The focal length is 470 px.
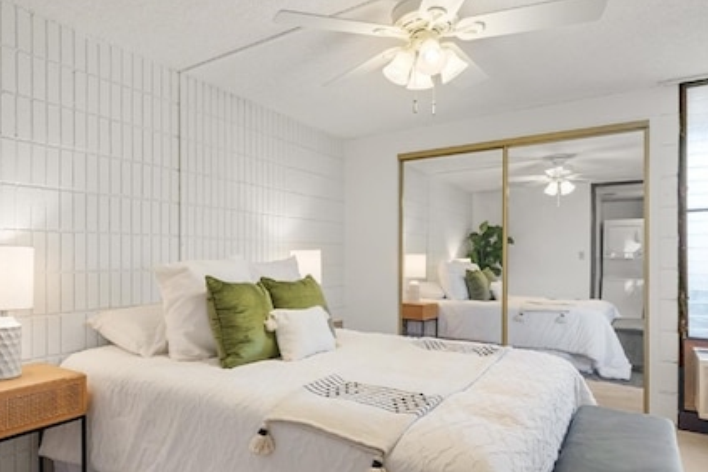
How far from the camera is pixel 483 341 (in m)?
4.24

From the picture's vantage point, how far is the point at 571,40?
294 cm

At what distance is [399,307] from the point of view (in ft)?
15.2

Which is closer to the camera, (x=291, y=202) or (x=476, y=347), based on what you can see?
(x=476, y=347)

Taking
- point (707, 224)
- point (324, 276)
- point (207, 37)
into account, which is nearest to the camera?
point (207, 37)

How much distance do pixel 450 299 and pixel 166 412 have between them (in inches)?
121

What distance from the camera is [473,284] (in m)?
4.37

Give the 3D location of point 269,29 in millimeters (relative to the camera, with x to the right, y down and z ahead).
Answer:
(-474, -1125, 2587)

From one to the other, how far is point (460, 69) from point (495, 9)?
0.38m

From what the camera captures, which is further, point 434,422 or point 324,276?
point 324,276

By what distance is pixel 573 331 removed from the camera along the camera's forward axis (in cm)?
398

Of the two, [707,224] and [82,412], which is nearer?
[82,412]

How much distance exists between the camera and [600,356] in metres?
3.86

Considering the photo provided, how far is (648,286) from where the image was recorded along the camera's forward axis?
12.3ft

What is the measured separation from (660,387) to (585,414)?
1.74 m

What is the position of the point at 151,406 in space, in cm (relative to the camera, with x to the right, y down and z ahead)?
(-86, 72, 186)

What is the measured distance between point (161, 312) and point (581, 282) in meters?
3.23

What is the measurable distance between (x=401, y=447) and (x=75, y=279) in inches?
78.5

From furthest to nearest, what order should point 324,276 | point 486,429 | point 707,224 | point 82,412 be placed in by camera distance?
point 324,276, point 707,224, point 82,412, point 486,429

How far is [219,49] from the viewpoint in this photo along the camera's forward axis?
9.13 feet

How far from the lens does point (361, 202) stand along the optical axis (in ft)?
16.2

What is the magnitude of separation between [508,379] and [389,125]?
2997 mm

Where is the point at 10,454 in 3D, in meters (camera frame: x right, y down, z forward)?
(-1.70, 1.09, 2.09)
